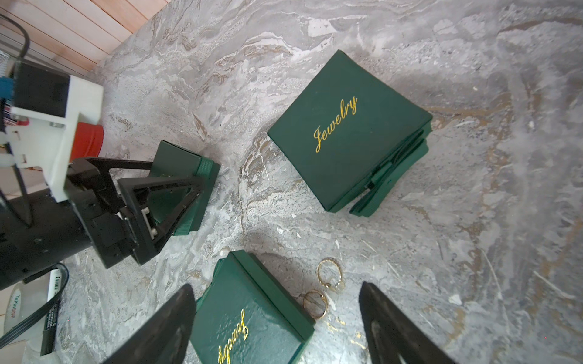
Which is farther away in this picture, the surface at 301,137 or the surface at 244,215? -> The surface at 244,215
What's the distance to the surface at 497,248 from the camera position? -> 12.6 cm
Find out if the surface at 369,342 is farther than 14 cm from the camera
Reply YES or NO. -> NO
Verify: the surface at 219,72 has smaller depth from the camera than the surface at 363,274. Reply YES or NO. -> NO
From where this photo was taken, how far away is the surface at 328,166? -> 15.0 cm
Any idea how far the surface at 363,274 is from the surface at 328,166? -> 8.3 cm
